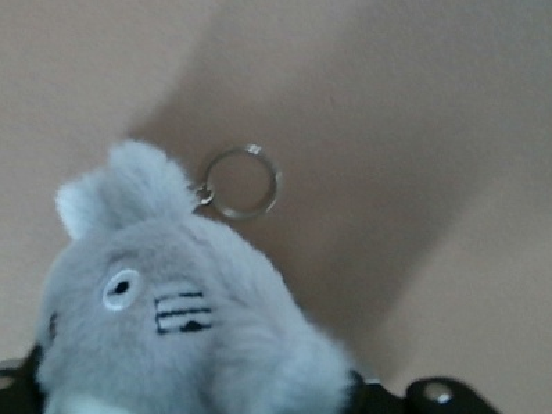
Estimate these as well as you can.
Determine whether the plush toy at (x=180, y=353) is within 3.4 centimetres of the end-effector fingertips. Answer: no
